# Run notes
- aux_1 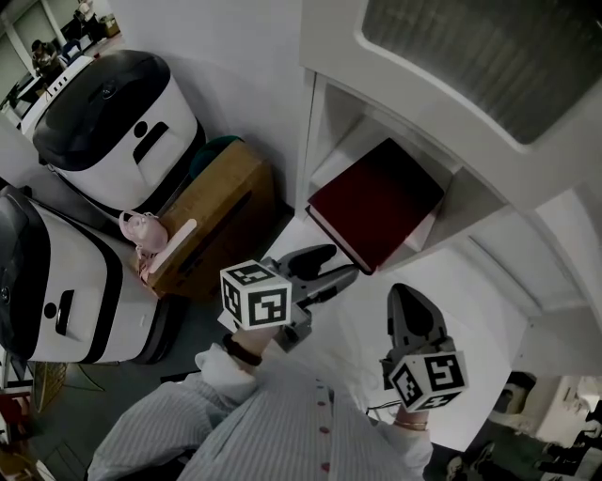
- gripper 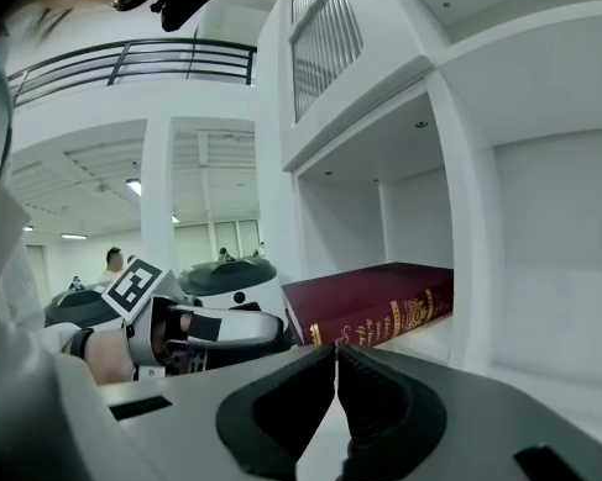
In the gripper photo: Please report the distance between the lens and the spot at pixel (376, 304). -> About 6.3in.
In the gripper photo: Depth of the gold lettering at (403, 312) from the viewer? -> About 6.0in.
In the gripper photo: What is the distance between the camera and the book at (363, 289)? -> About 8.2in.
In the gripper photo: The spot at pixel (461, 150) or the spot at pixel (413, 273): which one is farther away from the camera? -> The spot at pixel (413, 273).
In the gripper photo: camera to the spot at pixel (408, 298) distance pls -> About 6.3in.
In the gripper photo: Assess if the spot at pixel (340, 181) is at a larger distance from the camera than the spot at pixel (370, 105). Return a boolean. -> True
